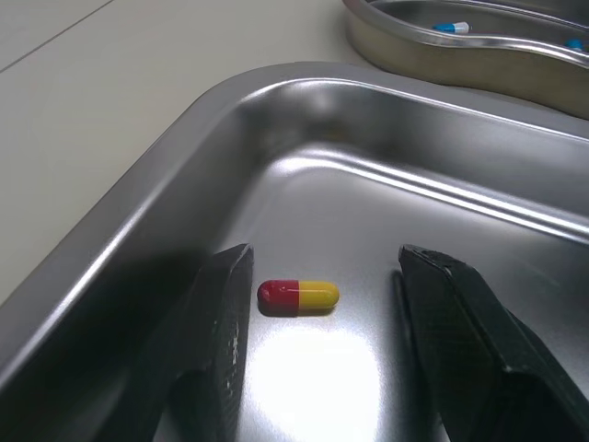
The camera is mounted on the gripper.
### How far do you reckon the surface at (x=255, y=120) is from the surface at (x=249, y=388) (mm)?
76

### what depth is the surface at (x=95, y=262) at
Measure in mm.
74

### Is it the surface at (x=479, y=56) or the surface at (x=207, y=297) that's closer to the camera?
surface at (x=207, y=297)

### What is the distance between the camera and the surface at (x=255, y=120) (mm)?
114

